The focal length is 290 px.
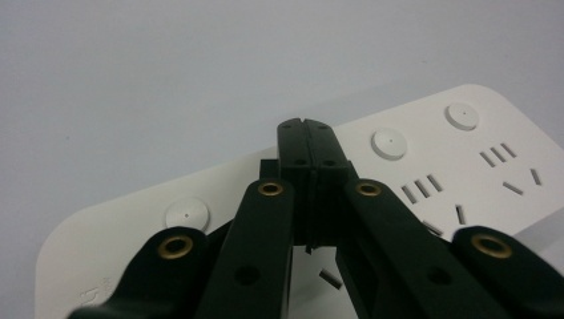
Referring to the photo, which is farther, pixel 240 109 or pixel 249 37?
pixel 249 37

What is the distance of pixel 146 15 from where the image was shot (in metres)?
0.21

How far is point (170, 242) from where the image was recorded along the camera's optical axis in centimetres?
6.3

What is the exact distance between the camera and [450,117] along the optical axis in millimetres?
132

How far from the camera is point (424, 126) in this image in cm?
13.0

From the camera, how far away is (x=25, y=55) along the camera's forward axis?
0.18 metres

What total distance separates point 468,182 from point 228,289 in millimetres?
108

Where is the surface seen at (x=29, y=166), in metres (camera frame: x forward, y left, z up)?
(0.140, 0.123, -0.003)

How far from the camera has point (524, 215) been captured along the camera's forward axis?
109 millimetres

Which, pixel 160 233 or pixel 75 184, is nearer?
pixel 160 233

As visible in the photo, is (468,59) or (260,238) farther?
(468,59)

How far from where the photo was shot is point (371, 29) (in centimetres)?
22.3

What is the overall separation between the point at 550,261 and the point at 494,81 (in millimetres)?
124

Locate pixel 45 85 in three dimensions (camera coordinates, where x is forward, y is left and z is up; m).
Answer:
(0.168, 0.139, 0.044)

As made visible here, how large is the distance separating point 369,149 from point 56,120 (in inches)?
6.44

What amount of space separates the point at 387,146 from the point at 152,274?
0.10 m

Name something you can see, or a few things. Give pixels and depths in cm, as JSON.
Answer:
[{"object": "power strip", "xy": [464, 173], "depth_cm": 11.8}]

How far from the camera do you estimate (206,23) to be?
0.21 metres
